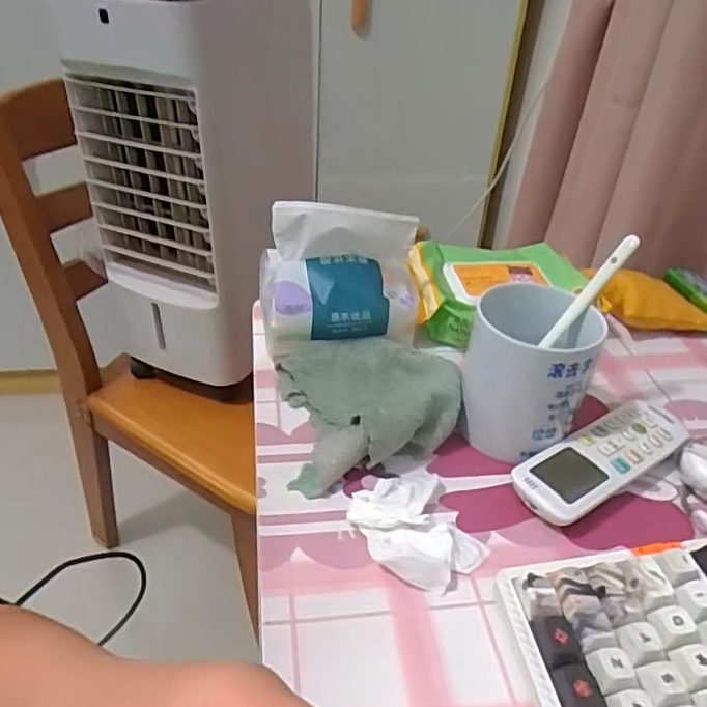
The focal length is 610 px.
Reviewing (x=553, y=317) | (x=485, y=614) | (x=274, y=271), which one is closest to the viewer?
(x=485, y=614)

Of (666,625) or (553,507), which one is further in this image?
(553,507)

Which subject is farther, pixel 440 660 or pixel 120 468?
pixel 120 468

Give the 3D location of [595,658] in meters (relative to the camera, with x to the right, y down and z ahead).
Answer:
(0.110, 0.139, 0.278)

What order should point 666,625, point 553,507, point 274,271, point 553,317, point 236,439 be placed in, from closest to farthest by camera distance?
point 666,625
point 553,507
point 553,317
point 274,271
point 236,439

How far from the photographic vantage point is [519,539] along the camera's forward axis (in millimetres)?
363

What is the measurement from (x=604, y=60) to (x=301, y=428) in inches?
23.61

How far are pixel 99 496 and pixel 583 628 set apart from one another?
998 mm

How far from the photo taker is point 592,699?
26.3 centimetres

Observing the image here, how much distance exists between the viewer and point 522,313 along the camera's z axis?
41.0 cm

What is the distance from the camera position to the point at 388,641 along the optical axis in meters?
0.310

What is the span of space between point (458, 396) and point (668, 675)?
0.641 ft

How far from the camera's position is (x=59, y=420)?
4.782 feet

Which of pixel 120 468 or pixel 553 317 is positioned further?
pixel 120 468

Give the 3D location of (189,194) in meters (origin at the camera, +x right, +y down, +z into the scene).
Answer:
(-0.198, -0.192, 0.735)

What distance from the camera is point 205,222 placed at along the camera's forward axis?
75.2 cm

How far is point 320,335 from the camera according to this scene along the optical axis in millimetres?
479

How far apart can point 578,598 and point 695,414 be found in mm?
235

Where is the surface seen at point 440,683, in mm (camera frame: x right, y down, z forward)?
(42, 160, 295)

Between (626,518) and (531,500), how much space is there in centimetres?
6.3

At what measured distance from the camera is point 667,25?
593mm

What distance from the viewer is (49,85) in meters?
0.723

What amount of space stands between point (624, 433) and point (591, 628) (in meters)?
0.160
